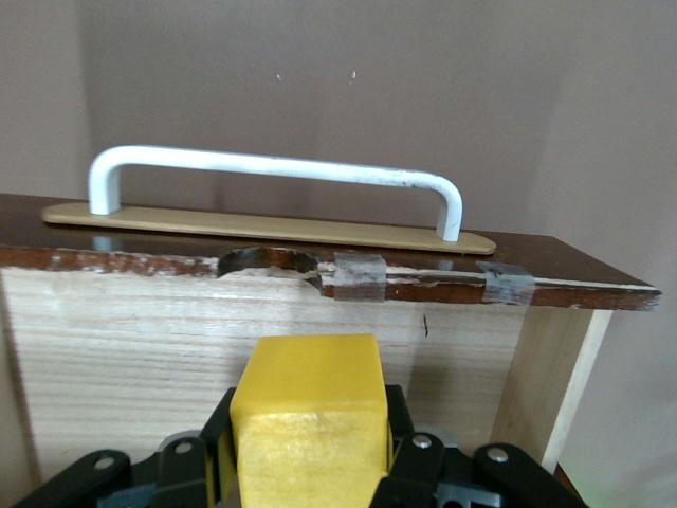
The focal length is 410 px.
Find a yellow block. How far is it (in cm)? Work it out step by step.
Pixel: (309, 406)
Endpoints: (233, 424), (386, 420)
Size in pixels = √((386 - 233)² + (424 - 420)²) = 153 px
Actual size ≈ 4.7 cm
Depth = focal length · actual size / size in pixels = 410 · 4.7 / 153 = 12.6 cm
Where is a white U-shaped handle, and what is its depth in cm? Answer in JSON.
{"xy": [104, 171], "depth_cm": 17.0}
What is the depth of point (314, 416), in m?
0.123
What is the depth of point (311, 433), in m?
0.125
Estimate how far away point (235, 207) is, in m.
0.328
